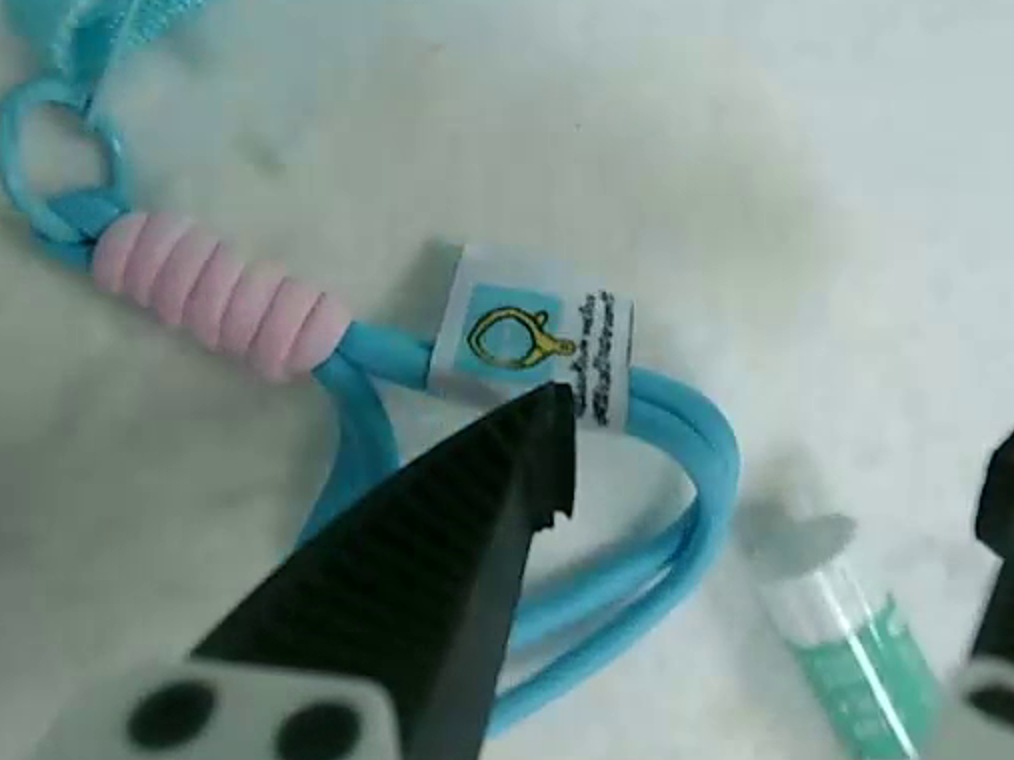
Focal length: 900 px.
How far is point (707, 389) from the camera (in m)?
0.18
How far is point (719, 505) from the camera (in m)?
0.17
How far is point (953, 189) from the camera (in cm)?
20.4
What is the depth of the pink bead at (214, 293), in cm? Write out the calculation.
Real span ≈ 4.0 cm
Opposite edges: (103, 235), (328, 353)
Apparent span = √((328 - 103)² + (353 - 235)²) = 254 px
Distance = focal length · real span / apparent span = 900 · 4.0 / 254 = 14.2 cm
